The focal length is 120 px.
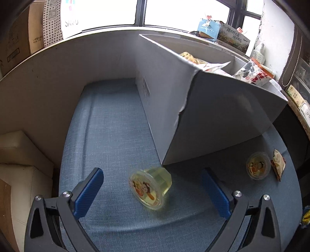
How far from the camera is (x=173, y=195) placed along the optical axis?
0.407 ft

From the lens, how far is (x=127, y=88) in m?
0.249

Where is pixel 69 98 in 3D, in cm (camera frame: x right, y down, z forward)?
(-24.2, -10.4, 27.0)

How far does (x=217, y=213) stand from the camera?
4.31 inches

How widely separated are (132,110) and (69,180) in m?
0.151

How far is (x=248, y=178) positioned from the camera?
0.463 feet

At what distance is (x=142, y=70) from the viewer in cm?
17.4

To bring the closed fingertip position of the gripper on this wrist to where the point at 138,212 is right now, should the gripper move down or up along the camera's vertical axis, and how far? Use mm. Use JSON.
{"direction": "down", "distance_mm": 50}

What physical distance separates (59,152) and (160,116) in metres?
0.570

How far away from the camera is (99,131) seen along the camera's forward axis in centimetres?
16.9

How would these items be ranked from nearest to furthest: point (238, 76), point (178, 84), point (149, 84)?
1. point (178, 84)
2. point (149, 84)
3. point (238, 76)

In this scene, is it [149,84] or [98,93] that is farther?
[98,93]

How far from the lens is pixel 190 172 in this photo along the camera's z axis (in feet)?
0.475

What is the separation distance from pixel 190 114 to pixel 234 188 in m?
0.142

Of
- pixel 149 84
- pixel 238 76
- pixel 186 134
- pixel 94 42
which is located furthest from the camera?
pixel 238 76

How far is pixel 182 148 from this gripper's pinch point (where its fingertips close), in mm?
38

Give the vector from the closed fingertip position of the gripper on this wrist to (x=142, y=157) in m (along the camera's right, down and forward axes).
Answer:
(-0.013, -0.005, 0.021)

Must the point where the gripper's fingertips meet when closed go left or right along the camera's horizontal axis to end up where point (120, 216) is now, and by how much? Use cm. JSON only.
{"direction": "left", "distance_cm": 3.5}

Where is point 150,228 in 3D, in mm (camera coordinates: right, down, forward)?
(-3, 101, 98)

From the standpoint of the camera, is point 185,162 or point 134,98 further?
point 134,98

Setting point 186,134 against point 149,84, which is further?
point 149,84

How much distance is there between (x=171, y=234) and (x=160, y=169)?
78 mm

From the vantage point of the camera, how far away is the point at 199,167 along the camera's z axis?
0.149m

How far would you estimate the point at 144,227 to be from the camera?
0.323 feet

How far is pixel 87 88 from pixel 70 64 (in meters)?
0.084

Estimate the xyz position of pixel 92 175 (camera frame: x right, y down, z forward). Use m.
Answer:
(-0.053, 0.036, 0.090)

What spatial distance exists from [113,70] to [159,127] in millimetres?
221
